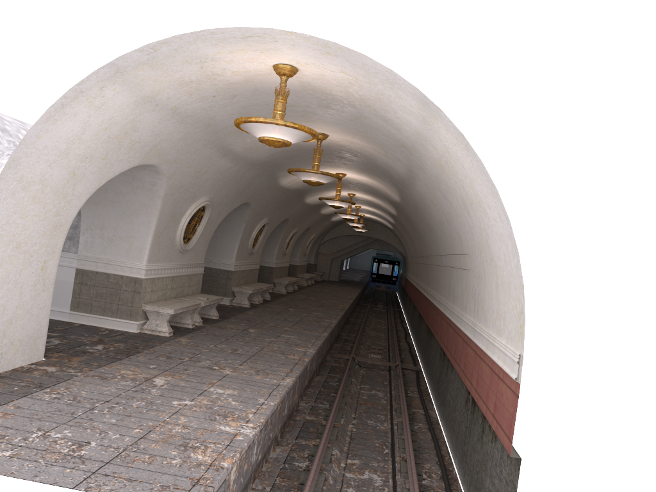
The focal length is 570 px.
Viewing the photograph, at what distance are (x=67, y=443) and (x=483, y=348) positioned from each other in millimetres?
4741

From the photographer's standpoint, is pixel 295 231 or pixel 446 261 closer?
pixel 446 261

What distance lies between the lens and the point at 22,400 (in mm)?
5742

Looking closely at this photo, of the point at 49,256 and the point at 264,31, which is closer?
the point at 264,31

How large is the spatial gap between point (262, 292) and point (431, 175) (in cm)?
1164

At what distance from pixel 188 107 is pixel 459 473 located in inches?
253

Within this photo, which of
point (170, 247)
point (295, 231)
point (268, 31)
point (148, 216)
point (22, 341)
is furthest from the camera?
point (295, 231)

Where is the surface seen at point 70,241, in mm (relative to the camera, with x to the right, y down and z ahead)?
(-4659, -75, 10291)

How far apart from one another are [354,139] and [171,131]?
3.36 meters

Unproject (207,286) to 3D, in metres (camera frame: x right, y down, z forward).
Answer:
(-3.42, 1.14, 16.18)

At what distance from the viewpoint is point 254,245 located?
59.1ft

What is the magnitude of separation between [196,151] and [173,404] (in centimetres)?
455

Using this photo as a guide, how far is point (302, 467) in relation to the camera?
768 centimetres

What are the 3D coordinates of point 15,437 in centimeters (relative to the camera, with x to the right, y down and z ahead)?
(-265, 162, 481)

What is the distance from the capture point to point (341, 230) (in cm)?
3445

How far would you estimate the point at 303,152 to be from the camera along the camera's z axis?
12231mm

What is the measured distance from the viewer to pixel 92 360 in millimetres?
7741

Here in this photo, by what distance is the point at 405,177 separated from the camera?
10.8 metres

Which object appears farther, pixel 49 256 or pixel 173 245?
pixel 173 245

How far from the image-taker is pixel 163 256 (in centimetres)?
1085

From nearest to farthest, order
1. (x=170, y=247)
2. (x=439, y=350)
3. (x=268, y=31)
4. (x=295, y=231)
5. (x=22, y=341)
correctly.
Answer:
(x=268, y=31), (x=22, y=341), (x=170, y=247), (x=439, y=350), (x=295, y=231)

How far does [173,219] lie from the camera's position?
10.8 meters

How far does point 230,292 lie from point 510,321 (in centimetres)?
1135
